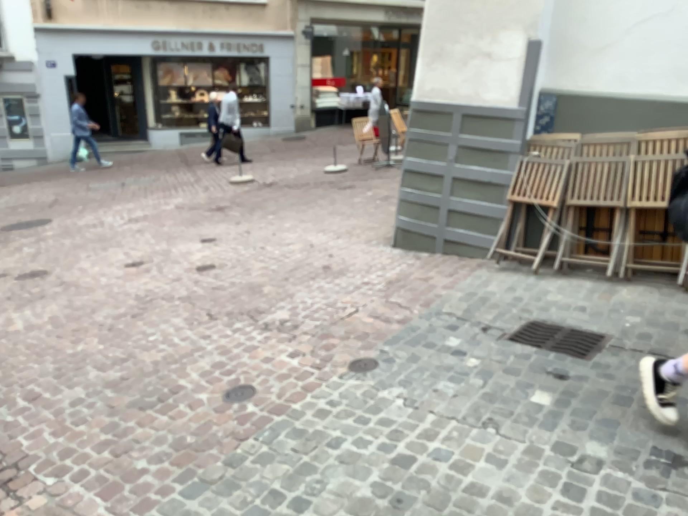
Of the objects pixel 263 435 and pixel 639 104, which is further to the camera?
pixel 639 104

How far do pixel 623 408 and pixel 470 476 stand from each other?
2.82ft

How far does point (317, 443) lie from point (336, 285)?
2.13 meters

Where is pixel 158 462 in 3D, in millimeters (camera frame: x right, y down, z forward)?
(-792, 899, 2502)

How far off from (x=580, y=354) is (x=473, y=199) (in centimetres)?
206

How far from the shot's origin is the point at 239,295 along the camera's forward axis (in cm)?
454

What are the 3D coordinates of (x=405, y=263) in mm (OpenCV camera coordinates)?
(587, 44, 4934)

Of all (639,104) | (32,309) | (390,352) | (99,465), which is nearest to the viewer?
(99,465)

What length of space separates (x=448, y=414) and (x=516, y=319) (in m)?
1.20

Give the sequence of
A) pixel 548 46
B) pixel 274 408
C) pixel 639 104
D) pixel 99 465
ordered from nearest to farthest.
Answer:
pixel 99 465 < pixel 274 408 < pixel 639 104 < pixel 548 46

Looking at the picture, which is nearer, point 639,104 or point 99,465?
point 99,465

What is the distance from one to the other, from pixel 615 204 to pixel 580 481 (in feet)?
8.21

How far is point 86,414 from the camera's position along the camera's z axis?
9.78 feet

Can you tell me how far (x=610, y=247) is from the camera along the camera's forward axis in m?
4.27

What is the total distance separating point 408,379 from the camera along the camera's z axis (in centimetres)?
300

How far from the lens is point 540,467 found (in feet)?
7.27

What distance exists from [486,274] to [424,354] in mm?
1454

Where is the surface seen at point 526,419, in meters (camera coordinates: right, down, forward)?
(0.85, 0.72, 2.55)

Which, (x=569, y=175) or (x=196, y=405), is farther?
(x=569, y=175)

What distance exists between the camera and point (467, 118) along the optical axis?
4781mm

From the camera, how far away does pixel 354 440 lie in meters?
2.51

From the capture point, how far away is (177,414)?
2.89 m

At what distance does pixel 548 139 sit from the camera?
436 cm
